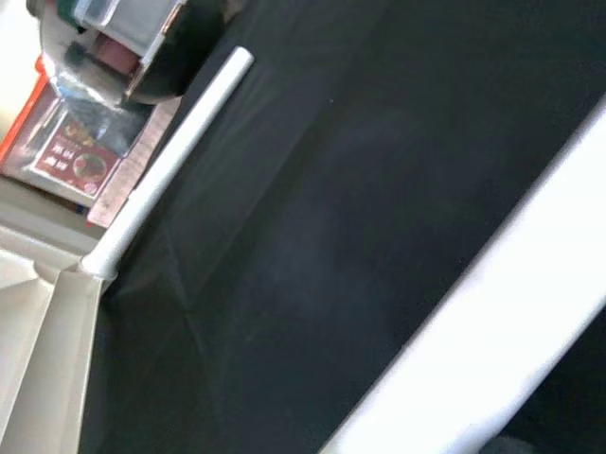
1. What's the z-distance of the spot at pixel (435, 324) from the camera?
0.074 m
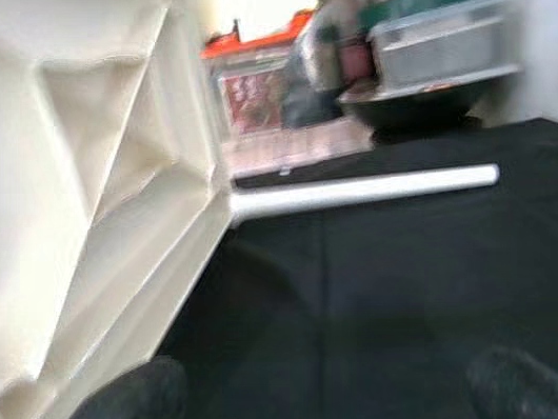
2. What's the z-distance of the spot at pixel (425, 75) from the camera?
0.823 m
